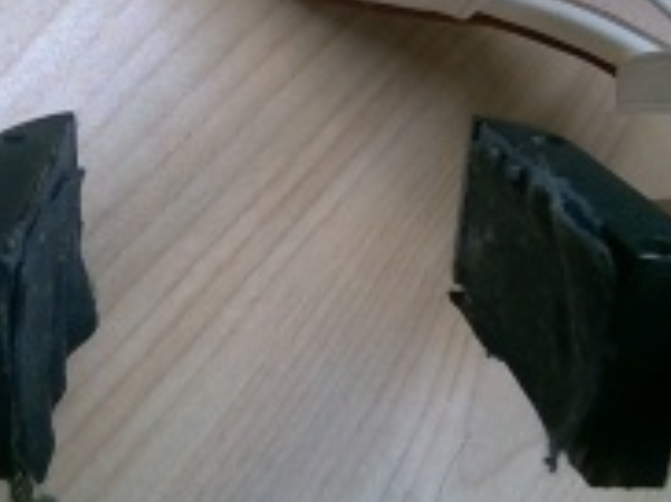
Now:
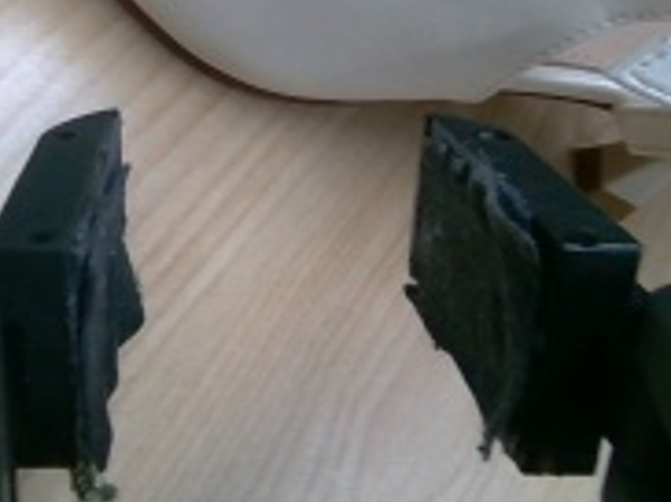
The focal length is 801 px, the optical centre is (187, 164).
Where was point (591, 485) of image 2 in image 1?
out of view
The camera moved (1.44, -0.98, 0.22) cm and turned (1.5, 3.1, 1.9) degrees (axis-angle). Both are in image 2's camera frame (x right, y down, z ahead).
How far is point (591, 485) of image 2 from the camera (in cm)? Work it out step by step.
Match in image 1: out of view, so can't triangulate
Depth by eye ≈ 16.9 cm
